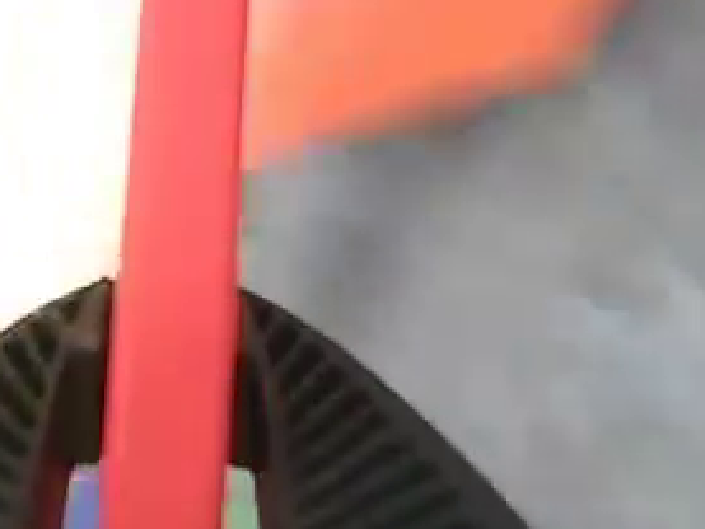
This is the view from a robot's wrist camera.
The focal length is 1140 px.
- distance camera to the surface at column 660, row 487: 19.0 cm
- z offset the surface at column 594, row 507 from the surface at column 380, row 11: 4.2 cm
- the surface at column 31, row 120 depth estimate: 15.7 cm
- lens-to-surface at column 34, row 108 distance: 15.6 cm
